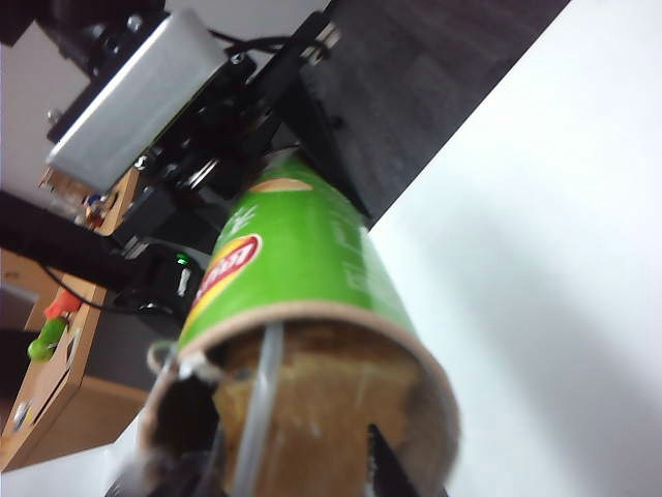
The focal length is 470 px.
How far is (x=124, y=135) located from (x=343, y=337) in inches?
4.56

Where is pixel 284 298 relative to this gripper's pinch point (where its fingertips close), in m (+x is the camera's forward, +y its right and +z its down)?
(0.005, -0.002, -0.026)

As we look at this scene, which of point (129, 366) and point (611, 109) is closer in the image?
point (611, 109)

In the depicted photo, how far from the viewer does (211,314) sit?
0.342 ft

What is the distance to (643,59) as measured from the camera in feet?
1.30

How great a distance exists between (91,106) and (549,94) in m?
0.43

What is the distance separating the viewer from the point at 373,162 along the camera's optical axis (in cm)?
201.8

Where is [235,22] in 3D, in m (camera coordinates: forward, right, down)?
(2.932, -0.630, -1.393)

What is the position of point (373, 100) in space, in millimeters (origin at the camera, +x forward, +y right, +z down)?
(2252, 177, -698)

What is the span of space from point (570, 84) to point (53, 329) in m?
1.66

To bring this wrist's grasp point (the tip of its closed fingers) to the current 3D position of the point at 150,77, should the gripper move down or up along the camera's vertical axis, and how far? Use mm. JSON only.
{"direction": "up", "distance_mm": 95}

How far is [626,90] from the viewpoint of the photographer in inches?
15.63

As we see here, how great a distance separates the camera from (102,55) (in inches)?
9.24

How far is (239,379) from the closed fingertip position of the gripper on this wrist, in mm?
15

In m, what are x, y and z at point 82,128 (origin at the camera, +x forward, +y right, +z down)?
(0.160, -0.086, -0.040)

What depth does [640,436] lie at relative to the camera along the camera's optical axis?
0.28 meters

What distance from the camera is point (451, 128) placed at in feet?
5.57

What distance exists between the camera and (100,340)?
1.44 metres

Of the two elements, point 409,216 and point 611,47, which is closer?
point 611,47

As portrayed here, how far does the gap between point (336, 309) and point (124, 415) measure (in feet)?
4.93

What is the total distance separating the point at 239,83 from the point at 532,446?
300mm

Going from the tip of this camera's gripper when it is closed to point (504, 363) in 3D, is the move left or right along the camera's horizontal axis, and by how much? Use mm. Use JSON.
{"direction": "right", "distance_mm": 140}

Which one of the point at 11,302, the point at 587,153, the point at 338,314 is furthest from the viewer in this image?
the point at 11,302

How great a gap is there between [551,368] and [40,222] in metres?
0.47

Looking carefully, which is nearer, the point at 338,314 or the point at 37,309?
the point at 338,314

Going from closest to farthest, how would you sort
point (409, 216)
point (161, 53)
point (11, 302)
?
point (161, 53)
point (409, 216)
point (11, 302)

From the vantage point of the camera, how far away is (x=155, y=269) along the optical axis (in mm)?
497
